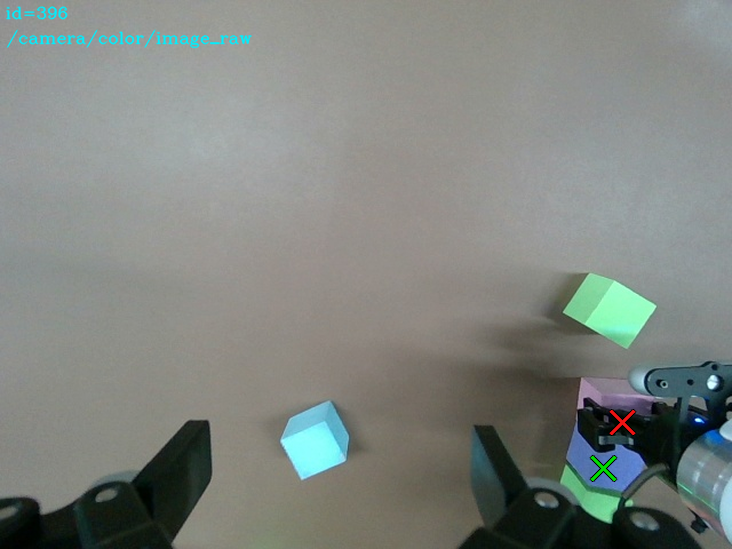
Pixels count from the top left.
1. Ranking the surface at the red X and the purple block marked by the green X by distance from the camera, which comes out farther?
the purple block marked by the green X
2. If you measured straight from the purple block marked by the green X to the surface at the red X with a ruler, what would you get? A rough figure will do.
5 inches
